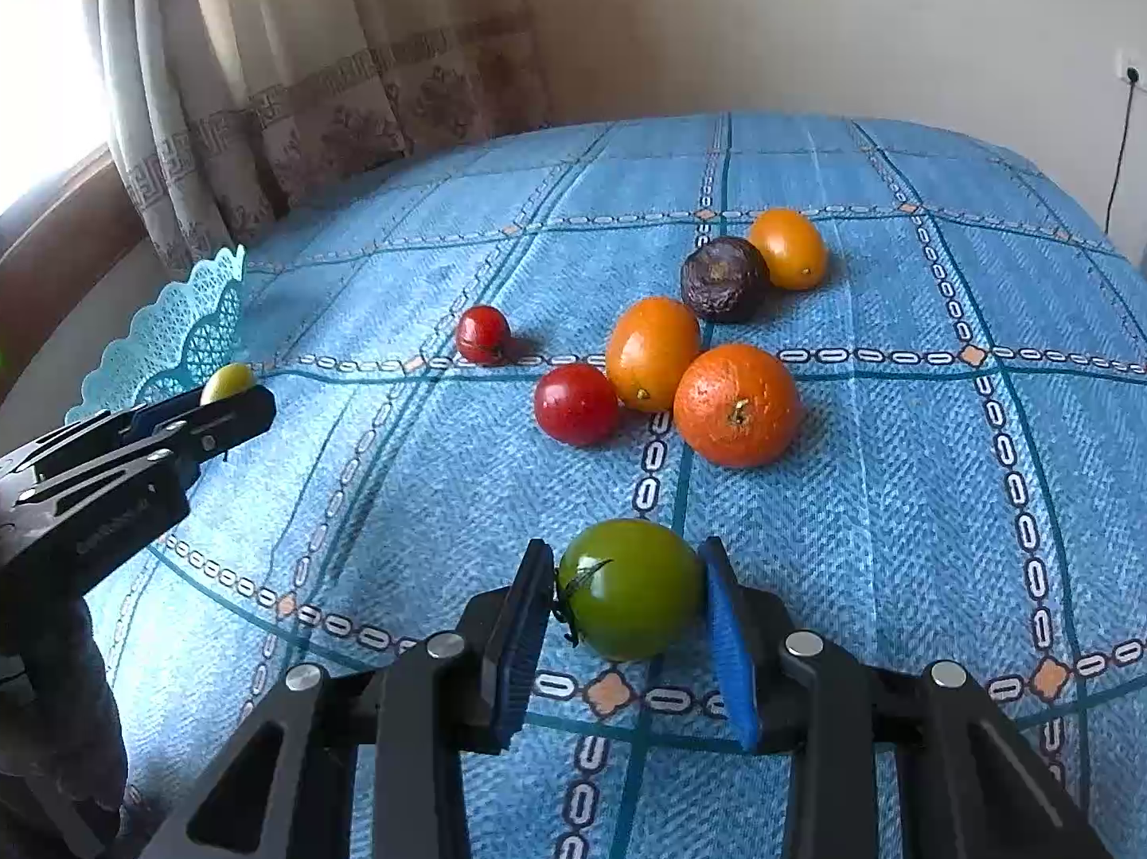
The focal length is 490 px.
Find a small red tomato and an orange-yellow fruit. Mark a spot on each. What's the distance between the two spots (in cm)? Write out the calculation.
Small red tomato: pixel (574, 399), depth: about 15.9 cm
Orange-yellow fruit: pixel (653, 345), depth: about 15.9 cm
Gap across the image: about 3.1 cm
Depth gap = 15.9 - 15.9 = 0.0 cm
Straight-line distance = sqrt(gap across the image^2 + depth gap^2) = sqrt(3.1^2 + 0.0^2) = 3.1 cm
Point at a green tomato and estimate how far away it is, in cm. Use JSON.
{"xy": [631, 582], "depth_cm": 10.0}
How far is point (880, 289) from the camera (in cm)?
20.0
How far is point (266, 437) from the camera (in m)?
0.204
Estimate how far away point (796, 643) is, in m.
0.075
